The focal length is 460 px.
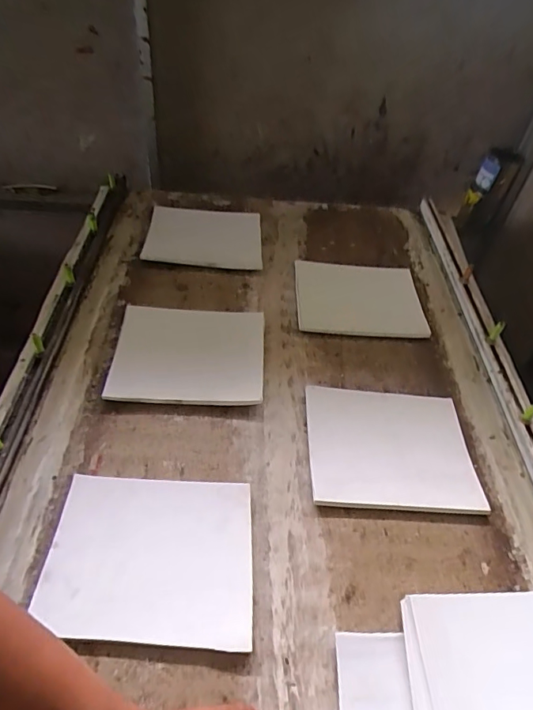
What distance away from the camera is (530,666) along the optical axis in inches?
21.47

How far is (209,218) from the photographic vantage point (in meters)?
1.066

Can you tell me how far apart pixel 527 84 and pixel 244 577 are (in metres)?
1.370

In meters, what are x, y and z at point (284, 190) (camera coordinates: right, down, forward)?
(0.058, -0.536, 1.518)

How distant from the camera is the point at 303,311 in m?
0.937

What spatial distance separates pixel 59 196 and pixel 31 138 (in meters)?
0.166

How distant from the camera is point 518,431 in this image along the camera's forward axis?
787mm

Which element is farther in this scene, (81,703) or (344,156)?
(344,156)

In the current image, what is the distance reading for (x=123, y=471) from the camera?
68.6 centimetres

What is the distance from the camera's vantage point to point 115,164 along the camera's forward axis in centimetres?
138.5

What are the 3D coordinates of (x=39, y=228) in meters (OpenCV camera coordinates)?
(-0.691, -0.386, 1.412)

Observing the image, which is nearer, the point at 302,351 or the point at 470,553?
the point at 470,553

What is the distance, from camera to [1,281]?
1412 millimetres

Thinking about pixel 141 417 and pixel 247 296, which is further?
pixel 247 296

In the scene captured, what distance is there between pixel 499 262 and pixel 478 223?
14.7 cm

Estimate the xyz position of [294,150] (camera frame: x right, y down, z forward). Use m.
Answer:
(0.075, -0.547, 1.243)

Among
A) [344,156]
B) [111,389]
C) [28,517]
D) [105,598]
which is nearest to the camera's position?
[105,598]

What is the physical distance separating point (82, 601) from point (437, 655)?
1.404 feet

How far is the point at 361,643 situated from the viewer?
568 mm

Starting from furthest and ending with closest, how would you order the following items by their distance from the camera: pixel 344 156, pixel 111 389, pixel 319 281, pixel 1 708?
pixel 344 156
pixel 319 281
pixel 111 389
pixel 1 708

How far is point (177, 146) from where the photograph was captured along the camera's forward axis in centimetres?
132.6

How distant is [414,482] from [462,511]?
0.079m

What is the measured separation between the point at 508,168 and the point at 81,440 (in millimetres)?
1329
